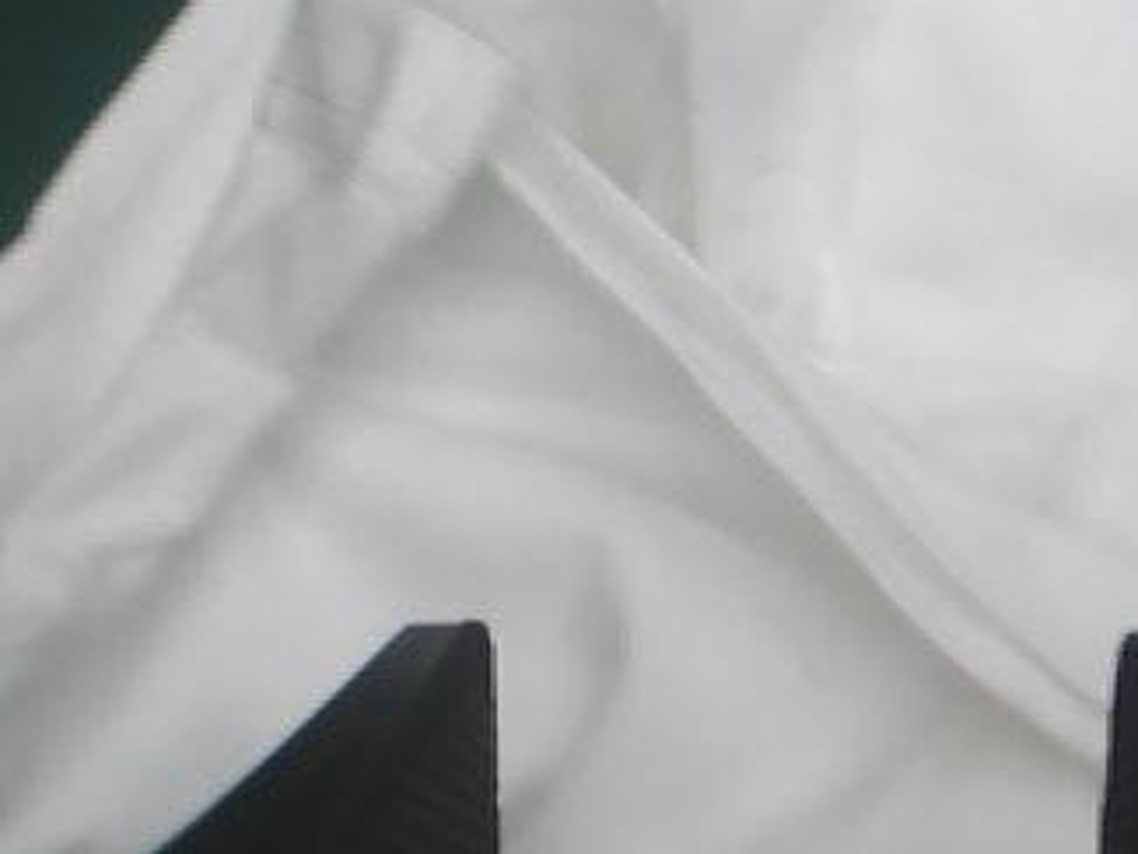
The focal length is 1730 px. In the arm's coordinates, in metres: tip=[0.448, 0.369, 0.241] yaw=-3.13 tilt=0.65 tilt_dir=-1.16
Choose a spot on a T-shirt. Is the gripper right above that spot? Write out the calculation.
T-shirt: pixel (1066, 344)
Going straight down, the gripper lands at: (1048, 728)
Error right in the image ≈ 0.005 m
Error up in the image ≈ 0.055 m
Image right, in the arm's axes = (cos(yaw), sin(yaw)) = (cos(-3.13), sin(-3.13)) = (-1.000, -0.012)
Image up, in the arm's axes = (-sin(yaw), cos(yaw)) = (0.012, -1.000)
Move = error right · image right + error up · image up = 0.005 · (-1.000, -0.012) + 0.055 · (0.012, -1.000) = (-0.004, -0.055) m
Target = tip + move = (0.448, 0.369) + (-0.004, -0.055) = (0.444, 0.314) m
Distance to move = √((-0.004)² + (-0.055)²) = 0.055 m
Lined up (within 0.02 m)? 0.055 ≥ 0.02, so no
